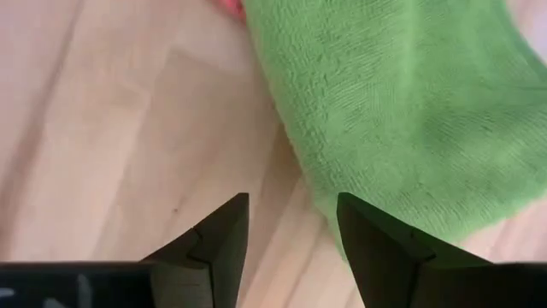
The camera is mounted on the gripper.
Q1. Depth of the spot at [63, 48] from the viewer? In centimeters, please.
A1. 13.7 centimeters.

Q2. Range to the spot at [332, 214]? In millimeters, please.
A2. The depth is 147 millimeters.

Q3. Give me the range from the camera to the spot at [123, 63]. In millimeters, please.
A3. Its depth is about 142 millimeters.

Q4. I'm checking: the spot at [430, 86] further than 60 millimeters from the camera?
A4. Yep.

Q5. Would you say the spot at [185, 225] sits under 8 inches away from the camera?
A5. Yep.

